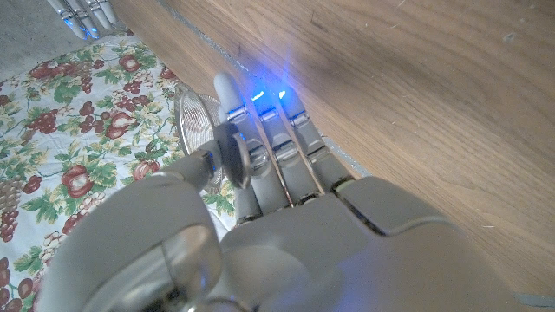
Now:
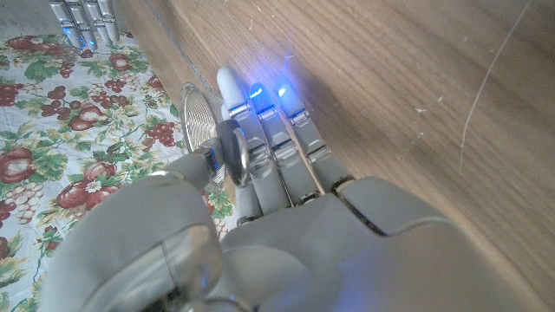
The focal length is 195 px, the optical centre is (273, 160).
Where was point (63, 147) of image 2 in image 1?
[109, 156]
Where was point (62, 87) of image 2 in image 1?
[89, 103]
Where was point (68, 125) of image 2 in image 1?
[105, 135]
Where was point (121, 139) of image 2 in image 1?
[154, 136]
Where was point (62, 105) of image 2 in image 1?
[94, 119]
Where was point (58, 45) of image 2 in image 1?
[71, 63]
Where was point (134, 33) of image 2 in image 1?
[134, 28]
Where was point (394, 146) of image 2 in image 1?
[496, 26]
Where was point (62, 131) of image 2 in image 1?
[103, 142]
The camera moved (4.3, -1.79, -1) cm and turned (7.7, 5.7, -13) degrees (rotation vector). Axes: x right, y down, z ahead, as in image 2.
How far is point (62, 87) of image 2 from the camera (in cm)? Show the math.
Same point in image 1: (89, 103)
Lens distortion: small, but non-square pixels can throw off triangulation
Depth ≈ 59.0 cm
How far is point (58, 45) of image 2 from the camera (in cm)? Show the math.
Same point in image 1: (71, 63)
Lens distortion: small, but non-square pixels can throw off triangulation
Depth ≈ 66.8 cm
